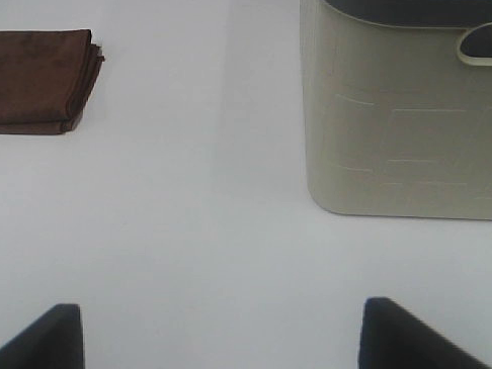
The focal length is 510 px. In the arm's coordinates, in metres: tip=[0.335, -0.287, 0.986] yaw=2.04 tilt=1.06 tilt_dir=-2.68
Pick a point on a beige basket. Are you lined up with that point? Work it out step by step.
Beige basket: at (419, 132)
Where the gripper would land if lowered straight down: below the picture
Error right in the picture ≈ 0.146 m
Error up in the picture ≈ 0.210 m
Picture right, in the arm's axes = (cos(yaw), sin(yaw)) = (cos(2.04), sin(2.04)) = (-0.452, 0.892)
Picture up, in the arm's axes = (-sin(yaw), cos(yaw)) = (-0.892, -0.452)
Move = error right · picture right + error up · picture up = 0.146 · (-0.452, 0.892) + 0.210 · (-0.892, -0.452) = (-0.253, 0.035) m
New position = tip + move = (0.335, -0.287) + (-0.253, 0.035) = (0.082, -0.252) m
Length of the move = √((-0.253)² + 0.035²) = 0.255 m
Lined up (within 0.02 m)? 0.255 ≥ 0.02, so no
